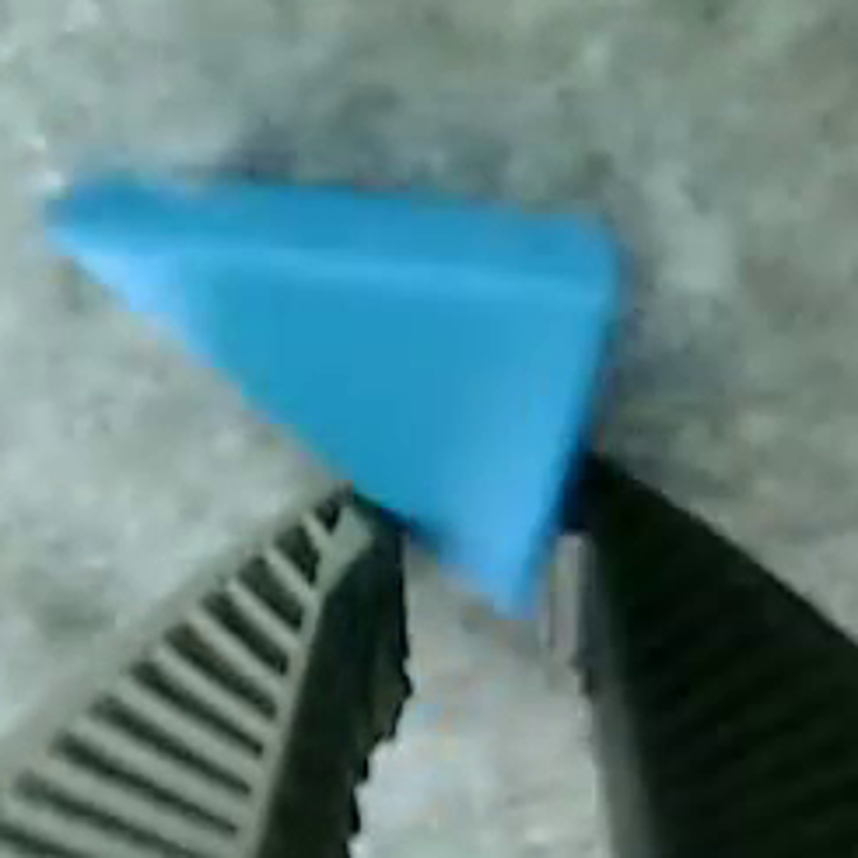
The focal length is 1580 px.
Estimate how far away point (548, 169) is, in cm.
9.9
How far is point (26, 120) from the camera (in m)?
0.095
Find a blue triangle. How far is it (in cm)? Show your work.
Position in the image: (362, 344)
Endpoints: (306, 442), (506, 203)
Size in the image = sqrt((506 - 306)**2 + (442 - 203)**2) = 312 px
Actual size ~ 2.1 cm
Depth = focal length * actual size / size in the image = 1580 * 2.1 / 312 = 10.6 cm
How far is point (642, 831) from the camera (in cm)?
8.9
